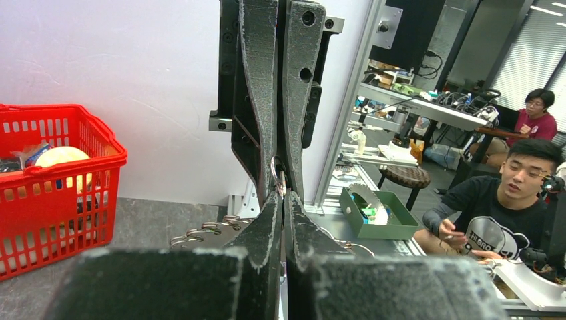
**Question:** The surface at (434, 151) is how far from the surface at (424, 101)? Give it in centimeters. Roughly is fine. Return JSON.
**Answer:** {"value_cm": 339}

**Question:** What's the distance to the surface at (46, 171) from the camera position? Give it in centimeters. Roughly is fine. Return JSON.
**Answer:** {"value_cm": 47}

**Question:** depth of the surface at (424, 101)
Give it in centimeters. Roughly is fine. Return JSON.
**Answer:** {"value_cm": 90}

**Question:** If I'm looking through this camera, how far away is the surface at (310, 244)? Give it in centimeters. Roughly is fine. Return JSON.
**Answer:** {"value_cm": 8}

